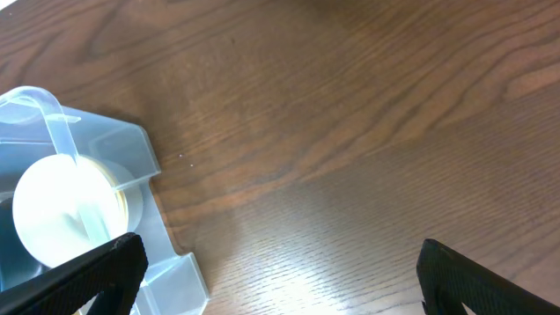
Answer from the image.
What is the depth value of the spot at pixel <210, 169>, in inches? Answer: It's about 13.0 inches away.
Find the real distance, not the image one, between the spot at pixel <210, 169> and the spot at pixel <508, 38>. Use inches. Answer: roughly 13.2 inches
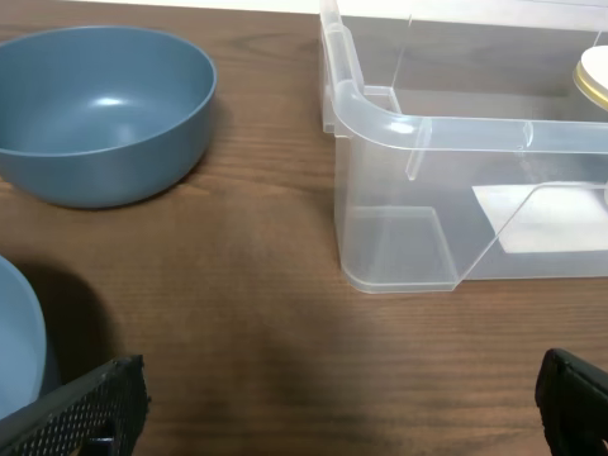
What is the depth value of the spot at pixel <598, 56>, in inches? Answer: It's about 13.9 inches away.
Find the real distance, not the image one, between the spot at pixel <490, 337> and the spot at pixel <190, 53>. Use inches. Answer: roughly 11.7 inches
